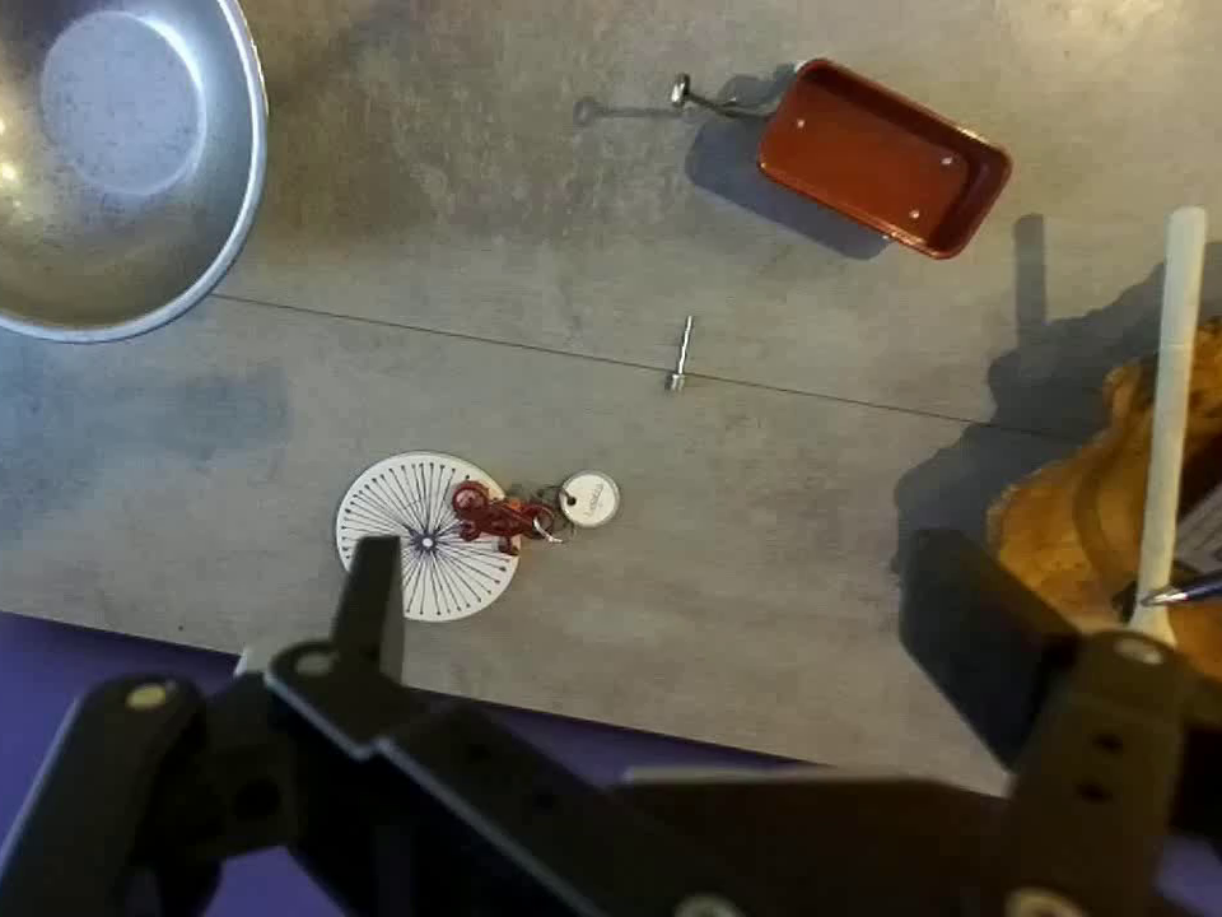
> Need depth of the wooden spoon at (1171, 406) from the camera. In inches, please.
15.1 in.
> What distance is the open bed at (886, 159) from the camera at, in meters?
I'd estimate 0.408 m.
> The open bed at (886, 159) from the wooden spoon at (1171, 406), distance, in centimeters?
It's about 15.4 cm.
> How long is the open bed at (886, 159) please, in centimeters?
Around 9.9 cm long.
